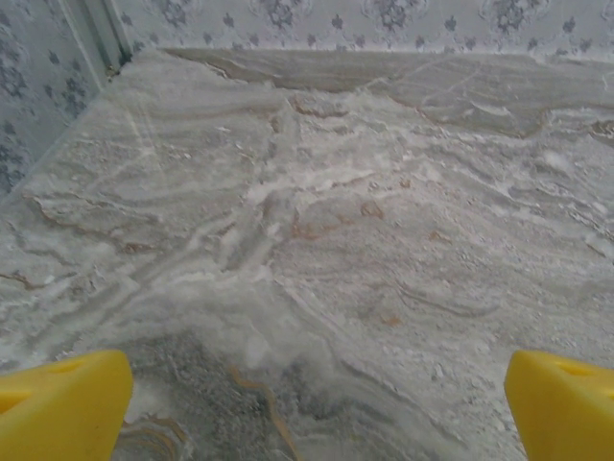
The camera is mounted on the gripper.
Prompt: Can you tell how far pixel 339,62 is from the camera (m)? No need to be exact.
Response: 0.36 m

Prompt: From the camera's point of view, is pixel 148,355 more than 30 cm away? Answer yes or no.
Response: No

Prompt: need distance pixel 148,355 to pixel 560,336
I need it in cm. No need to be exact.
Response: 19 cm

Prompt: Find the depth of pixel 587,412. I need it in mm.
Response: 67 mm

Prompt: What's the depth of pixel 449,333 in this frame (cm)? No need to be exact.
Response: 18 cm

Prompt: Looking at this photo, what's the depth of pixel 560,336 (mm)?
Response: 176 mm

